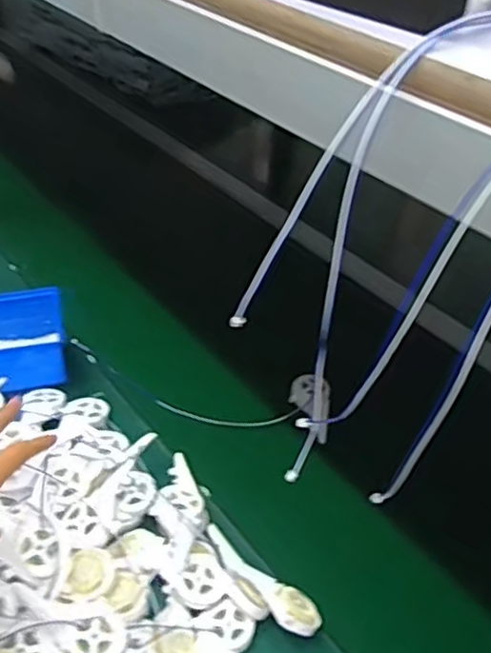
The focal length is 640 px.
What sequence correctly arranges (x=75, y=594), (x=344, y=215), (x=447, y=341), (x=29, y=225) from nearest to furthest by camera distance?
(x=344, y=215) < (x=75, y=594) < (x=447, y=341) < (x=29, y=225)

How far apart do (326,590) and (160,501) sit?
0.944 ft

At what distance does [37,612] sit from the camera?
48.0 centimetres

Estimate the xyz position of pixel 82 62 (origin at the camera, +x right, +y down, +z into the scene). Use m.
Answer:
(-0.395, -0.635, 1.576)

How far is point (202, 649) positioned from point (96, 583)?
10.1 centimetres

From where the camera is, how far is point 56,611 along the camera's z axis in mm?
480

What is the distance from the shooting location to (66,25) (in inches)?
61.64

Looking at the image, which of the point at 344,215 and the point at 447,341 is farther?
the point at 447,341

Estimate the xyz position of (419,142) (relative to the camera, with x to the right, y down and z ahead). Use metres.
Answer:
(0.073, -0.077, 0.276)

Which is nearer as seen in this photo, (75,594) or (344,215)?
(344,215)

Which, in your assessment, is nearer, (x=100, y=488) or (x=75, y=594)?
(x=75, y=594)

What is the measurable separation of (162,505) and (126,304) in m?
0.855

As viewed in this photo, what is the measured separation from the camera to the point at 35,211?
48.98 inches

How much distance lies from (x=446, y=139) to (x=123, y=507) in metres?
0.442

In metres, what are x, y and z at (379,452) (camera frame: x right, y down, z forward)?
(0.150, 0.142, 0.716)

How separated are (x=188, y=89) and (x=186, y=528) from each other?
3.772 feet

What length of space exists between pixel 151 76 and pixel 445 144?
50.74 inches

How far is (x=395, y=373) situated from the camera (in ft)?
2.272

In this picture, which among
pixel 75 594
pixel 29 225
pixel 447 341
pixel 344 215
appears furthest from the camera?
pixel 29 225

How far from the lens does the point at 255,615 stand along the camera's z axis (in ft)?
1.705

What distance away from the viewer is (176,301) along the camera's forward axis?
1509 mm

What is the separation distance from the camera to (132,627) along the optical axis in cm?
48.9

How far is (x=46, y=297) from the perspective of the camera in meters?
0.766
